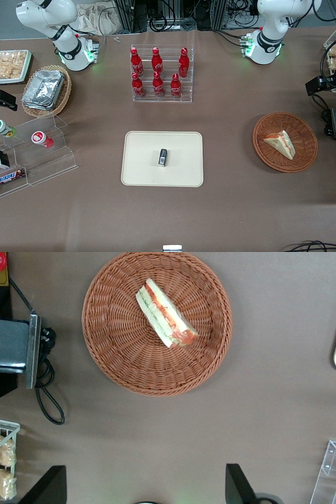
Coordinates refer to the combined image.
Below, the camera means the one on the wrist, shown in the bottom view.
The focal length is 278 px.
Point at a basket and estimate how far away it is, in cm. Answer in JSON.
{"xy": [112, 346], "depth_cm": 58.9}
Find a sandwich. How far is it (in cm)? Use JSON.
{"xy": [165, 314], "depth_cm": 48.1}
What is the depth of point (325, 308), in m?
0.570
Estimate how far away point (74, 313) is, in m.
0.595
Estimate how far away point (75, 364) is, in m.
0.623
